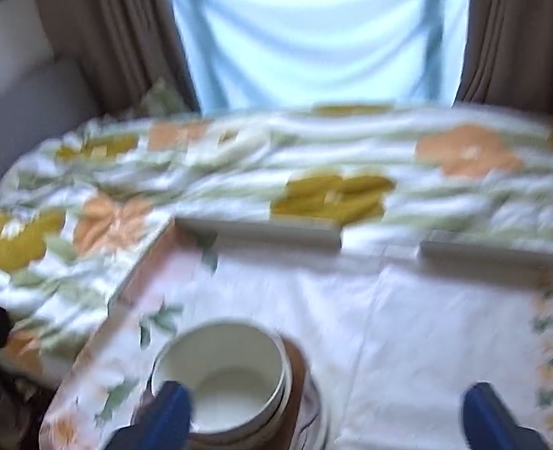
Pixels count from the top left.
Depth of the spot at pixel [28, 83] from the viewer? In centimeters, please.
about 134.0 centimeters
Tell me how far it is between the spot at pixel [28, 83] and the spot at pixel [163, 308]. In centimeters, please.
about 137.4 centimeters
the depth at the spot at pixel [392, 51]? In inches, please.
about 57.1 inches
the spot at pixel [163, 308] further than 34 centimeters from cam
yes
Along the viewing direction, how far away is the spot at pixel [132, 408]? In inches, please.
about 16.3 inches
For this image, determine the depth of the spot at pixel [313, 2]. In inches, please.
about 55.9 inches
